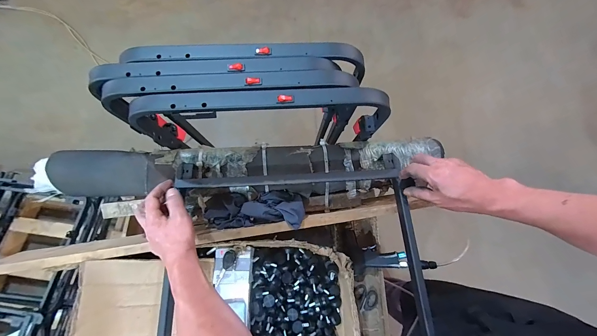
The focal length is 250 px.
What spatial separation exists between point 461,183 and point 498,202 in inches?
2.16

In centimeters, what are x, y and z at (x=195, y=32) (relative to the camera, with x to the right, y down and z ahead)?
(-74.2, -97.5, 182.4)

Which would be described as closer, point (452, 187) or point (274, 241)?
point (452, 187)

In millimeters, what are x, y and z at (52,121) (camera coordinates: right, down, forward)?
(-1456, -275, 1498)

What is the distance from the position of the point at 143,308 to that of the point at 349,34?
6.323 ft

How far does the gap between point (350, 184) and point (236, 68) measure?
337 millimetres

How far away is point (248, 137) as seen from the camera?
153.3cm

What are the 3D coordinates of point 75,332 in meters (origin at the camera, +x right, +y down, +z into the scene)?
(-0.440, 0.325, 0.501)

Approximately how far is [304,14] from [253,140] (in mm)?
1157

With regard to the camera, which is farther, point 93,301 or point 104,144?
point 104,144

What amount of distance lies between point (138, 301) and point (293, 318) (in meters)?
0.344

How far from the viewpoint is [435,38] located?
1.797 meters

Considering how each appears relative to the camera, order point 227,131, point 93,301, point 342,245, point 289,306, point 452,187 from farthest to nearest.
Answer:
point 227,131, point 342,245, point 289,306, point 93,301, point 452,187

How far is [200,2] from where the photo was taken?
7.128 feet

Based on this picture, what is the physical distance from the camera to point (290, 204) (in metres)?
0.568

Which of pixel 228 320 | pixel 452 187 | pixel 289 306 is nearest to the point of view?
pixel 228 320

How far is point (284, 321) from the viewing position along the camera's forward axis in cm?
61.1

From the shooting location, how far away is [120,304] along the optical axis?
52.9 cm

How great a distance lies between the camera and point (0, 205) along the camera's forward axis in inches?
46.69

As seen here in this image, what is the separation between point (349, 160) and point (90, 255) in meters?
0.582

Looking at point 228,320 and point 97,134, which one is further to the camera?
point 97,134

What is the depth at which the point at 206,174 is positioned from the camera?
58.2cm

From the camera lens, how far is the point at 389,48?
5.955 feet
